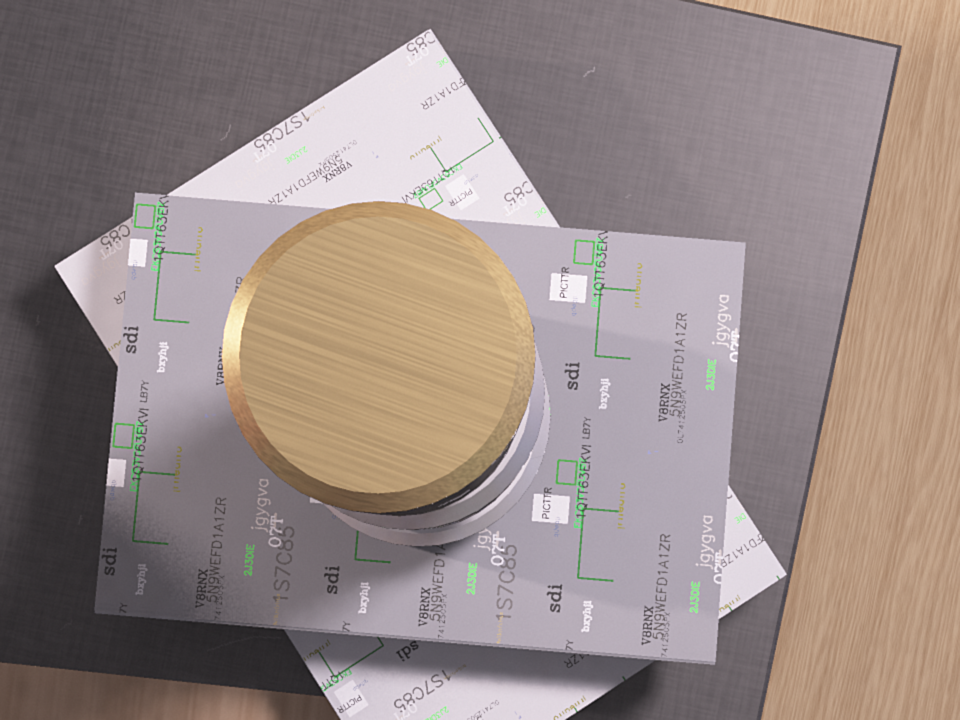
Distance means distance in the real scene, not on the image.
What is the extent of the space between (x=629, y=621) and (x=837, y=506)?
77.5cm

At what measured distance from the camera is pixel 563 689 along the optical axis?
70.6 centimetres

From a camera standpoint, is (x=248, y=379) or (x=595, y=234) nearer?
(x=248, y=379)

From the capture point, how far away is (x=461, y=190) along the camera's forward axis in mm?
721

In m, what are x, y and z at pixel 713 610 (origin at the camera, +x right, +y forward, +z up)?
(0.079, 0.682, -0.085)

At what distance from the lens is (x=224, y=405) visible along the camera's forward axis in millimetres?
687

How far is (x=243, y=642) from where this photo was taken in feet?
2.423

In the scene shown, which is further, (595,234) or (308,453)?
(595,234)

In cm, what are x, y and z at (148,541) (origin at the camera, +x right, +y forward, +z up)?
(-11.2, 68.3, -6.2)

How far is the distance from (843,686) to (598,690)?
753 millimetres

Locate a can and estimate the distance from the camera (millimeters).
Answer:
[379,358], 420 millimeters

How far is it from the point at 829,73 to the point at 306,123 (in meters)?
0.198

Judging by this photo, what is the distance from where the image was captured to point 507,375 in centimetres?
42.0

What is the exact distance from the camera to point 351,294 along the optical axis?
421mm

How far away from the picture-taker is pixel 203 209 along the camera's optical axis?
2.272 feet

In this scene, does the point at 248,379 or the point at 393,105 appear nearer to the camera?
the point at 248,379

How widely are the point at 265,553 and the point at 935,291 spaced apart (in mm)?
865

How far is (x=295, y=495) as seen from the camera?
0.685m
